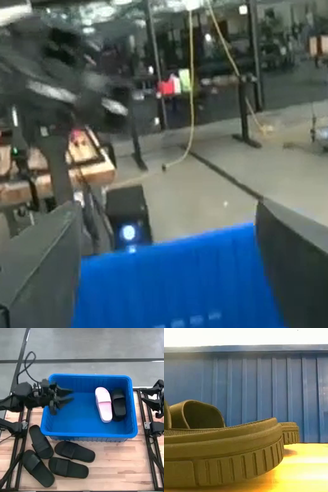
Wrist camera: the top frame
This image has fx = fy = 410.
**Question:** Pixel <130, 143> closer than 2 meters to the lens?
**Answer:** Nope.

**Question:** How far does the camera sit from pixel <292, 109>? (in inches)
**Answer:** 214.8

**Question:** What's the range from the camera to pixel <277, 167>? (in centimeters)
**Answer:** 421.5

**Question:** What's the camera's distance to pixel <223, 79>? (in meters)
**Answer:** 5.033

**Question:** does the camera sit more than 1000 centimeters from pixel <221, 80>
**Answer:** Nope.

